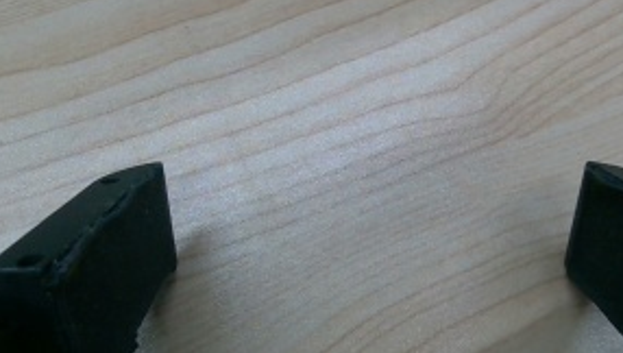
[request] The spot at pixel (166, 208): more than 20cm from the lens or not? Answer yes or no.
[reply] no
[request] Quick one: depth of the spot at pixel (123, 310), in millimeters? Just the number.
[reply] 74
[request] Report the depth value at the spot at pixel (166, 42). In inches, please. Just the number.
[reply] 5.1
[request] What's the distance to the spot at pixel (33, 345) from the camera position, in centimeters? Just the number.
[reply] 6.2
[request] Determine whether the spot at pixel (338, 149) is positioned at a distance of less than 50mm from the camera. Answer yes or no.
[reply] no
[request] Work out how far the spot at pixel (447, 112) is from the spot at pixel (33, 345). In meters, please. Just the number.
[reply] 0.096
